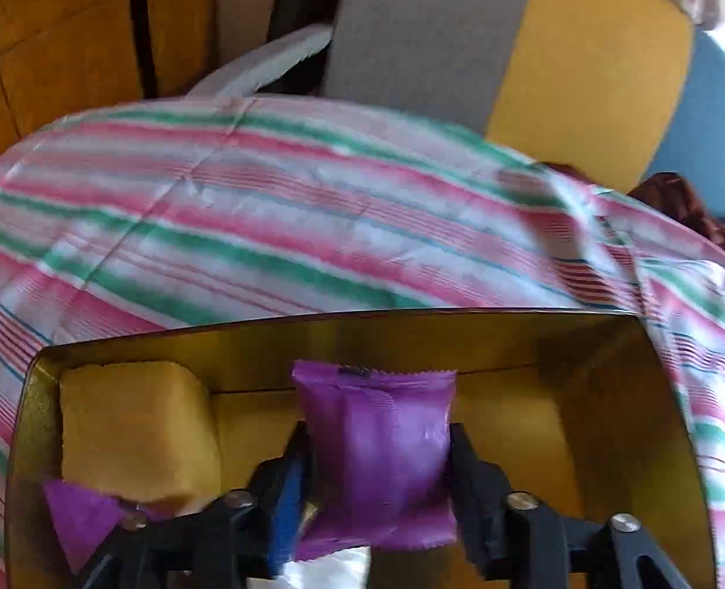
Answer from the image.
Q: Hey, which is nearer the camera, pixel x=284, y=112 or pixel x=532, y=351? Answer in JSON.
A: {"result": "pixel x=532, y=351"}
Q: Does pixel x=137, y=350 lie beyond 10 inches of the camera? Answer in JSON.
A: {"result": false}
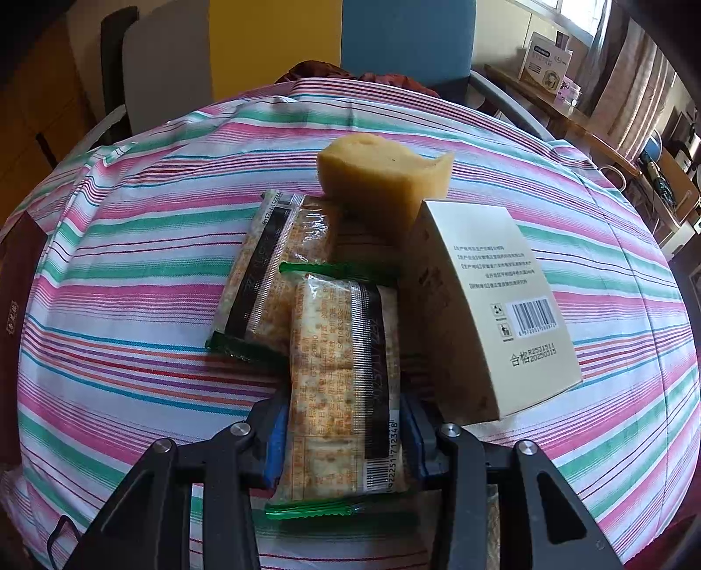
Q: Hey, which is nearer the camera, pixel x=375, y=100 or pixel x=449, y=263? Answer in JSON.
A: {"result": "pixel x=449, y=263"}
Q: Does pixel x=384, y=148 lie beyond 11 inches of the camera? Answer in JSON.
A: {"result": false}
